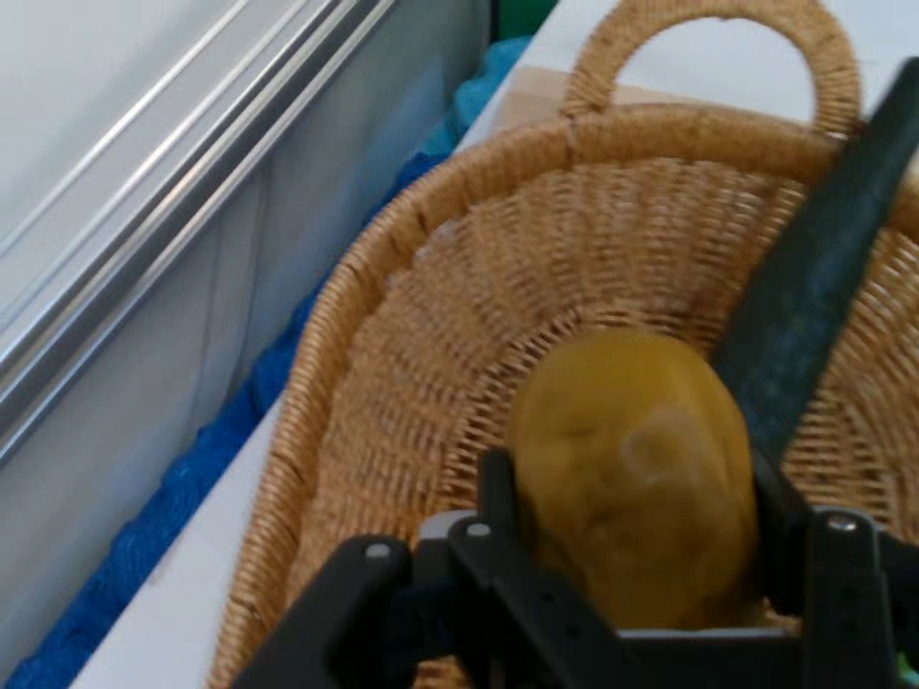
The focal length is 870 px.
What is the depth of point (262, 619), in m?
0.262
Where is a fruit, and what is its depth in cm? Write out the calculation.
Pixel: (635, 481)
Edges: (518, 489), (751, 470)
Size in pixels = √((751 − 518)² + (489 − 470)²) = 234 px
Real size ≈ 4.2 cm
Depth = focal length × real size ÷ size in pixels = 870 × 4.2 ÷ 234 = 15.6 cm
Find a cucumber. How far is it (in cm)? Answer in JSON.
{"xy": [817, 289], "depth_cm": 29.1}
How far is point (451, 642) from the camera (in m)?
0.135
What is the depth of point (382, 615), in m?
0.125
